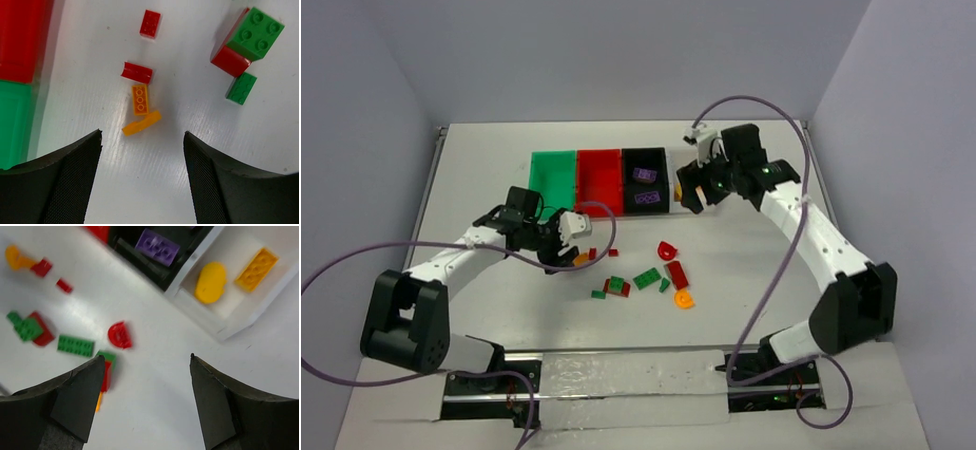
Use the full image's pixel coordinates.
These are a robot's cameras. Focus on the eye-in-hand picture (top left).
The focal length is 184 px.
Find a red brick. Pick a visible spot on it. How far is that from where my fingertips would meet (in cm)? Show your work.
Where the fingertips would meet: pixel (141, 135), depth ≈ 14.9 cm
Red brick: pixel (137, 72), depth ≈ 19.1 cm
Ahead = object depth − fingertip depth = 19.1 − 14.9 = 4.2 cm
Right of the fingertips ≈ -0.6 cm
Down from the fingertips ≈ -6.0 cm
Distance = √(ahead² + right² + down²) = √(4.2² + (-0.6)² + (-6.0)²) = 7.3 cm
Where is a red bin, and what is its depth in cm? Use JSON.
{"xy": [21, 37], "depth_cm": 16.6}
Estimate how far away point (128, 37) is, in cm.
19.7
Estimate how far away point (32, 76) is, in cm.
18.3
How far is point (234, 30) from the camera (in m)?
0.17
